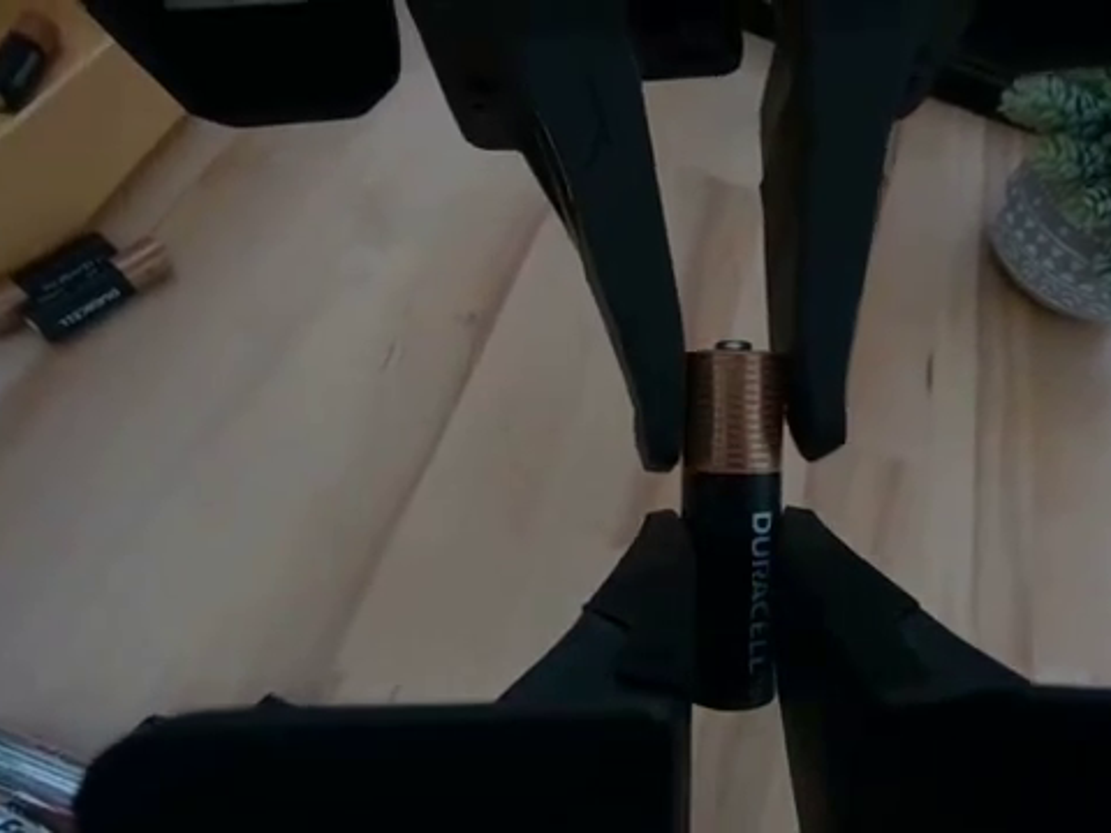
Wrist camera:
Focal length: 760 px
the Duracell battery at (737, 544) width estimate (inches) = 0.4
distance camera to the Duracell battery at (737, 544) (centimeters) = 9.7
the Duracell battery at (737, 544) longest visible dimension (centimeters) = 4.9
